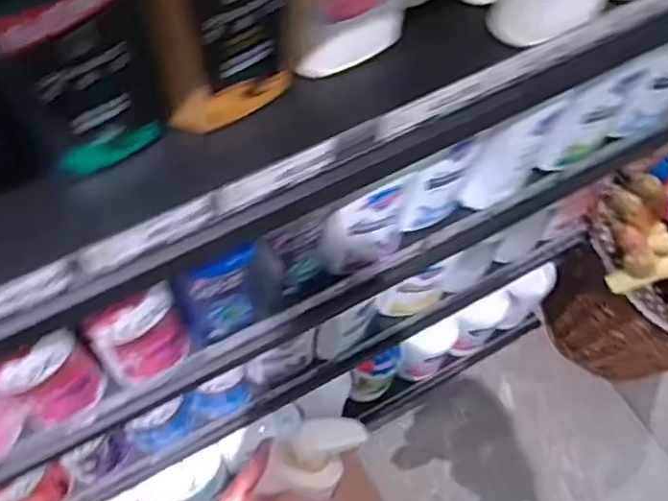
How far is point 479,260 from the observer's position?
111.5 cm

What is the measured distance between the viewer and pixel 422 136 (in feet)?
1.728

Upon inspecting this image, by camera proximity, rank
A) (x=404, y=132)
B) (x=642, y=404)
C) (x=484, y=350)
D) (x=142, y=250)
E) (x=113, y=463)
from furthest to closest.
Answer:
(x=642, y=404) > (x=484, y=350) > (x=113, y=463) > (x=404, y=132) > (x=142, y=250)

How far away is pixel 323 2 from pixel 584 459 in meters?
1.320

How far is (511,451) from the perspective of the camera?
1.529 metres

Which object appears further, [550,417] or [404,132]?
[550,417]

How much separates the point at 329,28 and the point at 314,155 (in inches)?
4.09

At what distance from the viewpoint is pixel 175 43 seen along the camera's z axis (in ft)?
1.394

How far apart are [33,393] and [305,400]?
2.243 ft

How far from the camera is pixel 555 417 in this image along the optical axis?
1.532 m

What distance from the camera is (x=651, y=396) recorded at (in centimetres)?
162.1

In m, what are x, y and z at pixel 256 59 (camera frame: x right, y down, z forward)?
(-0.058, -0.142, 0.464)

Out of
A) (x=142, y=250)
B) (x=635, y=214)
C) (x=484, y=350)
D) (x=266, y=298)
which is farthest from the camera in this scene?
(x=484, y=350)

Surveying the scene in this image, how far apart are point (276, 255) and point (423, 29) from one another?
0.260m

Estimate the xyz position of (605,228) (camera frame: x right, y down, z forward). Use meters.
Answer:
(0.488, -0.045, 1.244)

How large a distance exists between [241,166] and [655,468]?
1299 millimetres

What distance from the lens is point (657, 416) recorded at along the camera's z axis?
1623 mm

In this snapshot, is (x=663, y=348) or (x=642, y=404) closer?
(x=663, y=348)

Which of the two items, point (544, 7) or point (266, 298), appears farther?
point (266, 298)

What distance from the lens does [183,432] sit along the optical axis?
0.987m

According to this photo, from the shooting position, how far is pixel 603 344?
4.854ft

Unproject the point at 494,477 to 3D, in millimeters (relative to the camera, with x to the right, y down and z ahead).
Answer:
(341, 487, 1504)

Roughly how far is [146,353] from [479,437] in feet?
3.444
